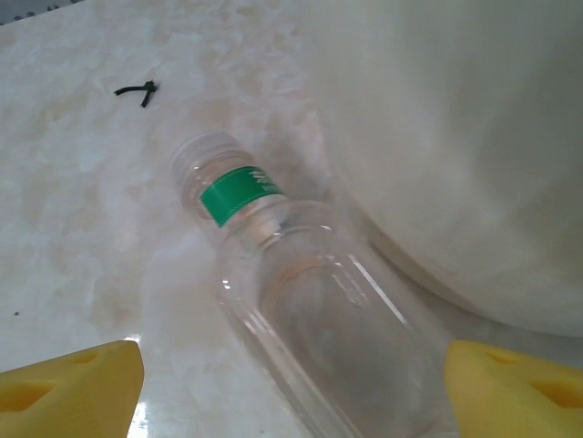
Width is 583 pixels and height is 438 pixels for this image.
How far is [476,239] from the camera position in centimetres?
9.3

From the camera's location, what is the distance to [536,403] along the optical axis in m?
0.06

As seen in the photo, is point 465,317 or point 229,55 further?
point 229,55

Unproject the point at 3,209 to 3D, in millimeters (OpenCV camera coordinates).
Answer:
(-183, -9, 224)

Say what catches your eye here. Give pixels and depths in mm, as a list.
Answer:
- small black scrap (149, 87): 243 mm

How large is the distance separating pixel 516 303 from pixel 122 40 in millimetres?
305

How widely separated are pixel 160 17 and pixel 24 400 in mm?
287

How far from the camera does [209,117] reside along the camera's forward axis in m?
0.23

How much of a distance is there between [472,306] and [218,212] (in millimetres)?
111

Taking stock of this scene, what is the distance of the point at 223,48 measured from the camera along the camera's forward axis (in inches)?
9.92

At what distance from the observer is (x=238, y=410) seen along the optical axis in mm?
159

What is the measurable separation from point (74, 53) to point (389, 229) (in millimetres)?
282

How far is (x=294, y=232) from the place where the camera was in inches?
6.31

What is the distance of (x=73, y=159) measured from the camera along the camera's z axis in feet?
0.76

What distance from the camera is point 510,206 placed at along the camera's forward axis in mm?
72

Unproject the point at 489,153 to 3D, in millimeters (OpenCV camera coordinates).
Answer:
(35, -12, 64)

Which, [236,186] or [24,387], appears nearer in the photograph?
[24,387]

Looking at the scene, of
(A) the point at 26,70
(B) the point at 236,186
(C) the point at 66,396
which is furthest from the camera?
(A) the point at 26,70
